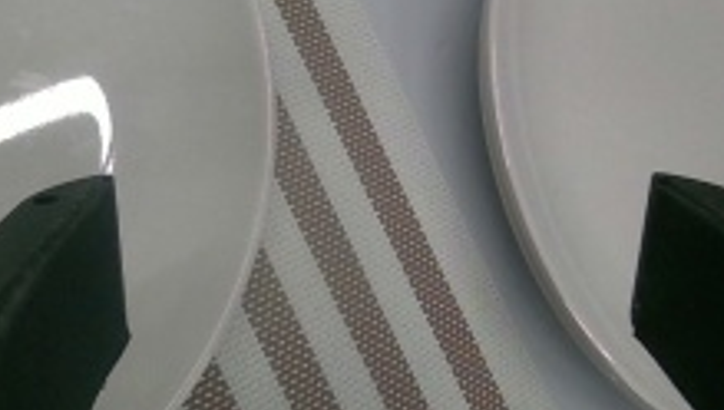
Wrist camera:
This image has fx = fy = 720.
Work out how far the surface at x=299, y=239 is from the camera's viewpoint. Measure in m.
I'd say 0.182 m.
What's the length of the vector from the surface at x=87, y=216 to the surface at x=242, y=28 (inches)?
Around 3.8 in, point to point.
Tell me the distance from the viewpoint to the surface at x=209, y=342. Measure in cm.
Roughly 14.6 cm from the viewpoint.
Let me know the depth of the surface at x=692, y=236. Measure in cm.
About 8.0 cm.
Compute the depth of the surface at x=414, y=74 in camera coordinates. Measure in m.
Estimated at 0.213 m.
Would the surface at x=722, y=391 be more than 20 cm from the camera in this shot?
No
